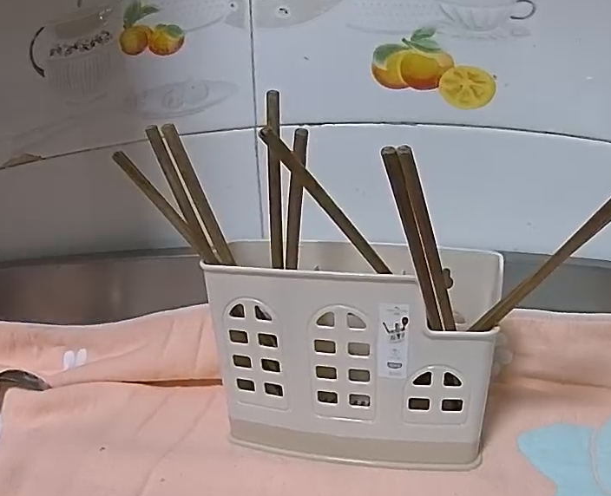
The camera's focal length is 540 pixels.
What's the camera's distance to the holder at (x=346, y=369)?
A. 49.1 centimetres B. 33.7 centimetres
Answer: B
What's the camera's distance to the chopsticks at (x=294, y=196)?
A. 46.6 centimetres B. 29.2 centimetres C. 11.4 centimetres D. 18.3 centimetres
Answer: B
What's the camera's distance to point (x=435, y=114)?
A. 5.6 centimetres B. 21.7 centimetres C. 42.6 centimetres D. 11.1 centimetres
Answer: C
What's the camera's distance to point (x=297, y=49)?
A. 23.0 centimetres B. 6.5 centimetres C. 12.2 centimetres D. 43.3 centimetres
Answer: D
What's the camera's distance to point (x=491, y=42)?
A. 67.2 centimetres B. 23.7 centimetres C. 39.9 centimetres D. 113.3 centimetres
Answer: C
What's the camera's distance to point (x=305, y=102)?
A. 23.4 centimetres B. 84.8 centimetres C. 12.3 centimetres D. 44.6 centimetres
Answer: D
